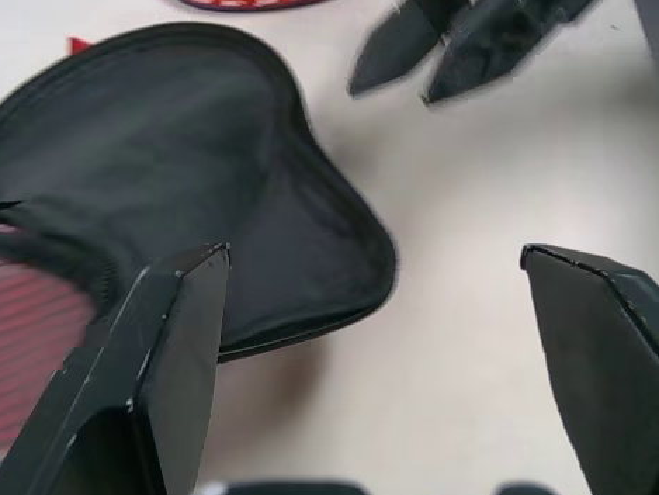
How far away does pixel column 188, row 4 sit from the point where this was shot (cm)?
Estimated at 43.5 cm.

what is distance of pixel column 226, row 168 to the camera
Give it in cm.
It's roughly 26.9 cm from the lens.

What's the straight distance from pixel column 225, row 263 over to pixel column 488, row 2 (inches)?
About 5.5 in, straight-line.

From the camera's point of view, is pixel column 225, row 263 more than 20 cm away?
nope

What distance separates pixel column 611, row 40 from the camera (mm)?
Approximately 358 mm.

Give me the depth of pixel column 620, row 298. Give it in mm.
Approximately 74 mm.

